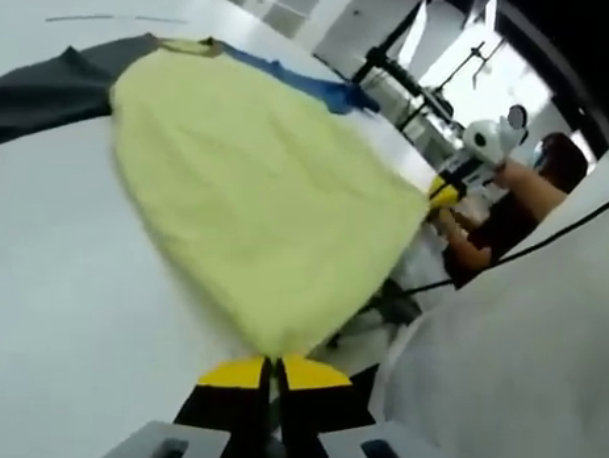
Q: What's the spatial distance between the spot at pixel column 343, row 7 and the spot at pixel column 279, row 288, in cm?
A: 480.6 centimeters
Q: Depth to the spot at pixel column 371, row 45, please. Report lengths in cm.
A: 387.0 centimeters
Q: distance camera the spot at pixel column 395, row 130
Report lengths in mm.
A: 681 millimeters
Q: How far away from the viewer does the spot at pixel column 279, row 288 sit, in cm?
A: 17.3 centimeters
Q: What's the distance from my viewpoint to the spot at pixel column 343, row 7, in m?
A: 3.357 meters
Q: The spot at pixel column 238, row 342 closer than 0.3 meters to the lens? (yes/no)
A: yes
